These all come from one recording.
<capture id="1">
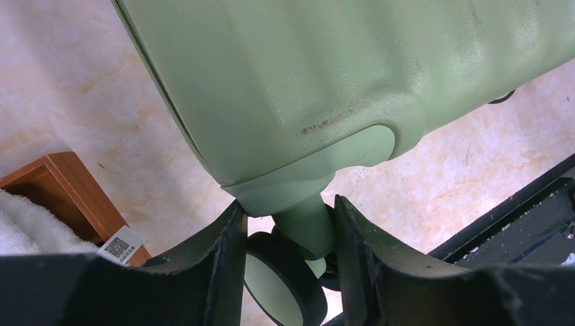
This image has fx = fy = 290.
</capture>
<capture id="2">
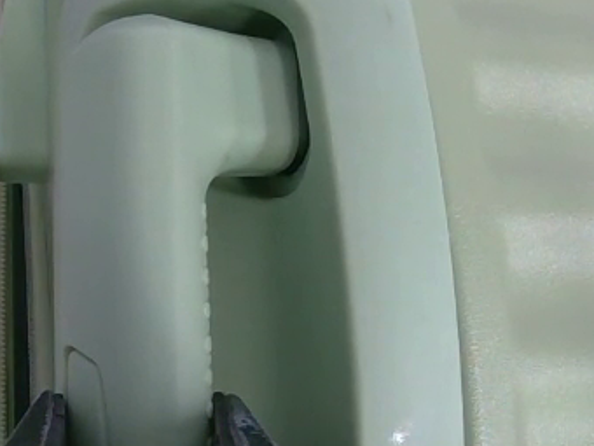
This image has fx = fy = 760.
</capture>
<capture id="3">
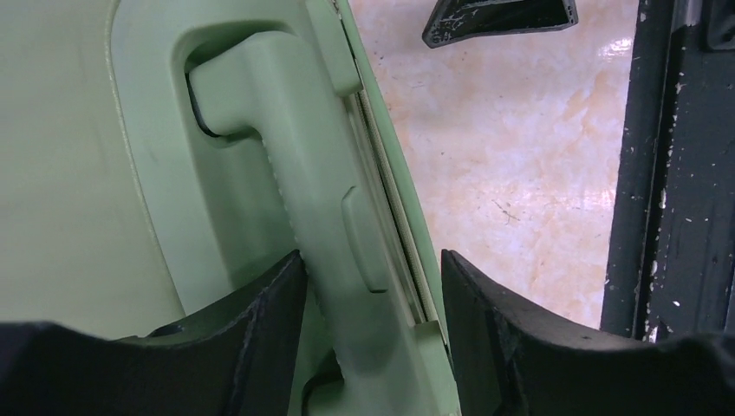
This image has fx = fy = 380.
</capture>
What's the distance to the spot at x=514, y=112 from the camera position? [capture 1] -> 42.6 cm.
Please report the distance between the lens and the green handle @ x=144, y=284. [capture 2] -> 12.1 cm.
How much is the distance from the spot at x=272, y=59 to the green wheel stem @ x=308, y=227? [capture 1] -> It's about 7.6 cm.
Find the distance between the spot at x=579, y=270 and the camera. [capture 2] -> It's roughly 17.0 cm from the lens.
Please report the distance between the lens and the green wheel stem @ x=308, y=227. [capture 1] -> It's 13.8 cm away.
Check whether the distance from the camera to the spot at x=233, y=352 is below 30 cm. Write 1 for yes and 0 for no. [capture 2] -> 1
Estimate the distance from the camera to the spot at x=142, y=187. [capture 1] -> About 32.1 cm.
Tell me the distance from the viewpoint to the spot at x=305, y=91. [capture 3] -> I'd say 12.9 cm.
